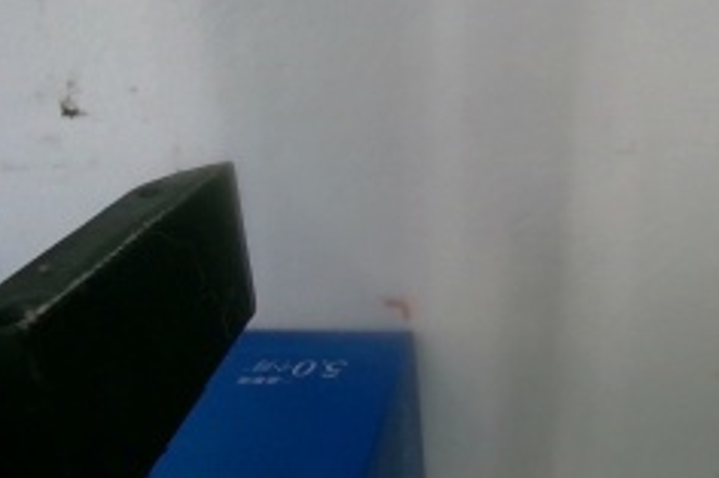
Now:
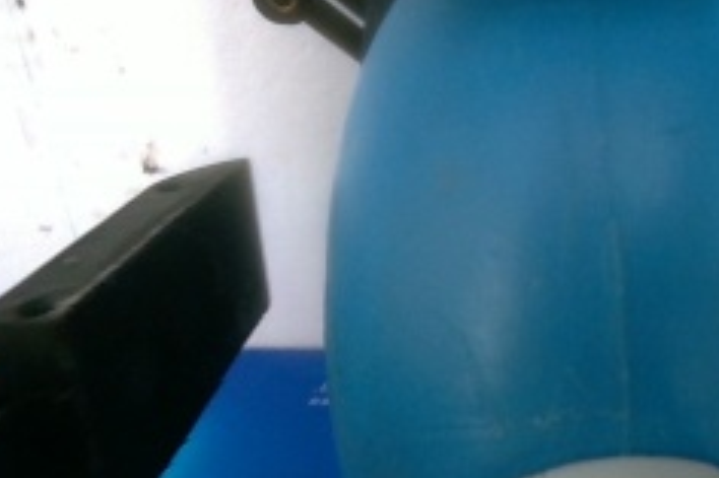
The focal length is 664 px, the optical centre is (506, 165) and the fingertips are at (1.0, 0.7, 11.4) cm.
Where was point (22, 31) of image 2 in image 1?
out of view
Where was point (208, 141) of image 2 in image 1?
[137, 79]
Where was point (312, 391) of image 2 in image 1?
[242, 369]
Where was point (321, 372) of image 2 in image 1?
[260, 350]
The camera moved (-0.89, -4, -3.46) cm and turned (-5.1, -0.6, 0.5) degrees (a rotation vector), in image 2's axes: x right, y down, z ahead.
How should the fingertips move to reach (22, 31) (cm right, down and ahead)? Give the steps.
In image 1: out of view, so can't triangulate
Depth by eye ≈ 25.1 cm
Right of the camera ≈ -18.5 cm
Down from the camera ≈ -5.1 cm
From the fingertips = (right, down, depth) − fingertips = (-18.5, -5.1, 25.1) − (1.0, 0.7, 11.4) = (-19.5, -5.8, 13.7) cm
Would the fingertips close on that exact spot? no
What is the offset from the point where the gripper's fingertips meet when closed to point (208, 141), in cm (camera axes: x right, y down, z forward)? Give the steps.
In image 1: (137, 79)
Lens distortion: small
With the camera's turn undone = (137, 79) rotated by (5.1, 0.6, -0.5) degrees = (139, 22)
Shift in y = 22 − 141 = -119 px
Pixels from centre = 22 − 165 = -143 px
Depth = (focal length × move down − pixels from centre × move ahead) / shift = (664 × (-4) − (-143) × (-3.46)) / (-119) = (-2656 − 494.78) / (-119) = -3150.78 / (-119) = 26.5 cm
Right of the camera = (x − centre x) × depth / focal length = (208 − 506) × 26.5 / 664 = -11.9 cm
Down from the camera = (y − centre y) × depth / focal length = (141 − 165) × 26.5 / 664 = -1.0 cm
From the fingertips = (right, down, depth) − fingertips = (-11.9, -1.0, 26.5) − (1.0, 0.7, 11.4) = (-12.9, -1.7, 15.1) cm
Would the fingertips close on that exact spot? no
